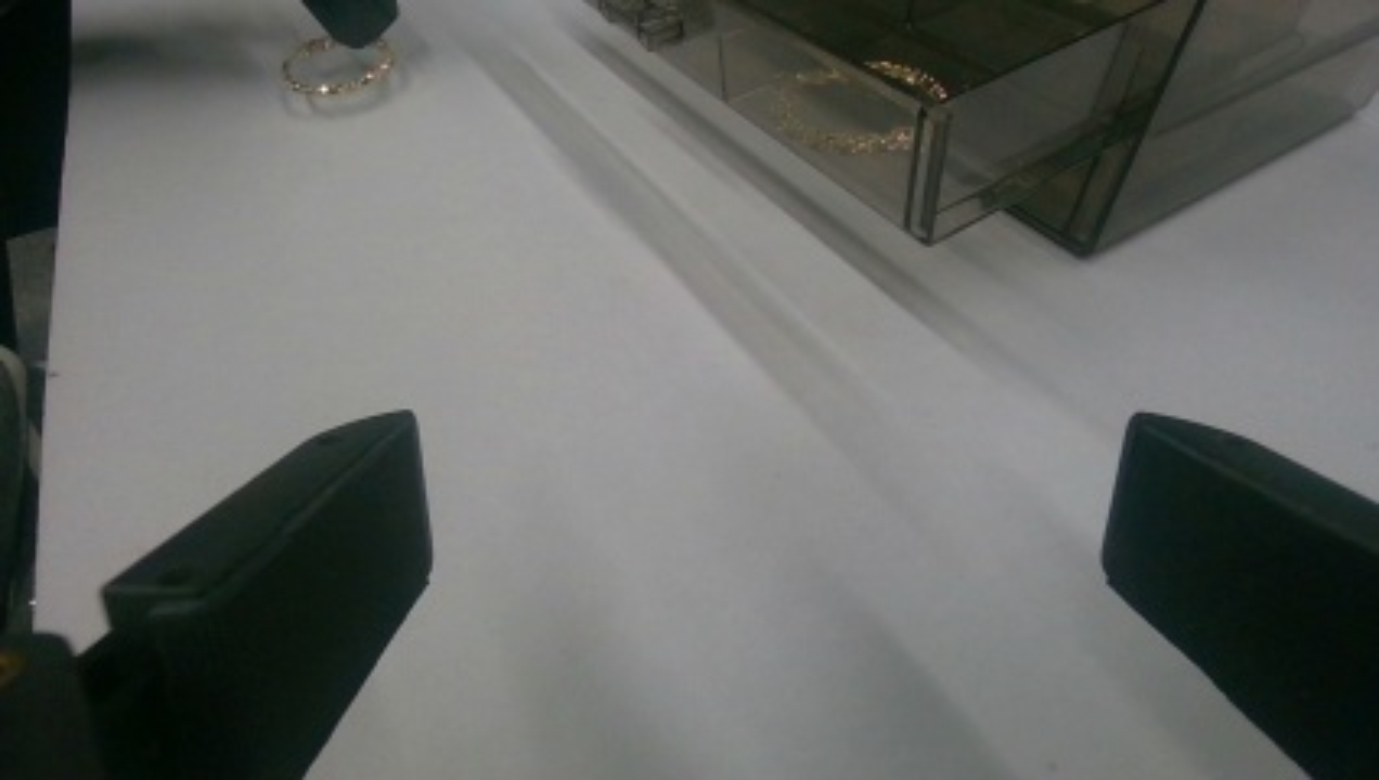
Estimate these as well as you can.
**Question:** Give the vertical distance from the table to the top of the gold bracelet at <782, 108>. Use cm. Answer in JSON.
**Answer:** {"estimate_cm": 5.7}

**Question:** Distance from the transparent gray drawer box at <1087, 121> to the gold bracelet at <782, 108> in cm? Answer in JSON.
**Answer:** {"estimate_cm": 7.1}

